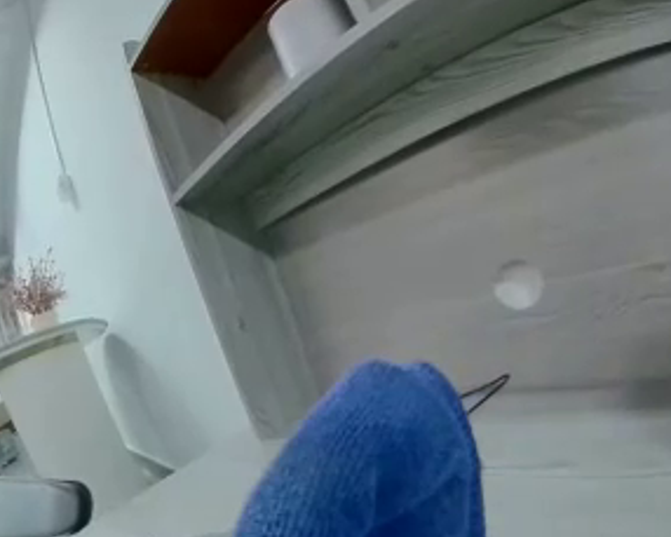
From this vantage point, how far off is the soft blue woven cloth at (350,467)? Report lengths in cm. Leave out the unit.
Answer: 7.9
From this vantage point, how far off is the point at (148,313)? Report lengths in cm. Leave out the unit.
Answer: 101.8
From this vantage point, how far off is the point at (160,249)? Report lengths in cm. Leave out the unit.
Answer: 88.9
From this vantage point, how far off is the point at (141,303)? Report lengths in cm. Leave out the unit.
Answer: 103.2
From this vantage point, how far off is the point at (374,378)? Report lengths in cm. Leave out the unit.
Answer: 10.3
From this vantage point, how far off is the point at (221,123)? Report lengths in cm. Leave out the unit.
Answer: 53.9
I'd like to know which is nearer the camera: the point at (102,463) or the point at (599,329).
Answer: point at (599,329)
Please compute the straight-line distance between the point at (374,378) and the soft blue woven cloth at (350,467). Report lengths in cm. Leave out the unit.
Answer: 3.0
